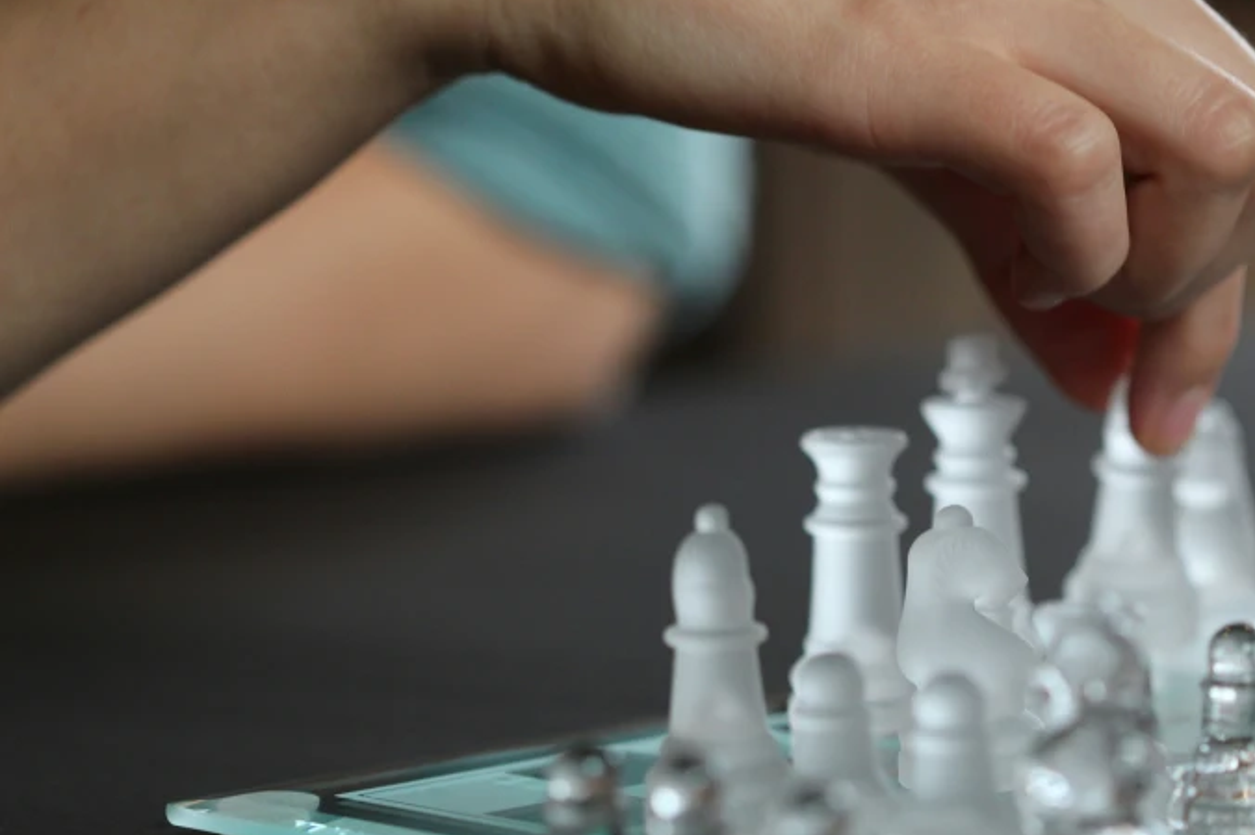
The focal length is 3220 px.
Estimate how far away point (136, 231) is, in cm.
51.0
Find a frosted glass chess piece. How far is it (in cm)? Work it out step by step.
Pixel: (1142, 559)
Opposite edges: (1116, 388), (1179, 722)
Apparent size = sqrt((1179 - 1116)^2 + (722 - 388)^2) = 340 px
Physical size ≈ 5.8 cm
Depth = focal length * physical size / apparent size = 3220 * 5.8 / 340 = 54.9 cm
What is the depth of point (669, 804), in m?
0.364
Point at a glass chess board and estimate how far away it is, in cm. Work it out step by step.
Pixel: (429, 809)
Opposite edges: (179, 826), (786, 748)
Apparent size = sqrt((786 - 179)^2 + (826 - 748)^2) = 612 px
Physical size ≈ 8.2 cm
Depth = focal length * physical size / apparent size = 3220 * 8.2 / 612 = 43.1 cm
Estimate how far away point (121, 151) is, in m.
0.504
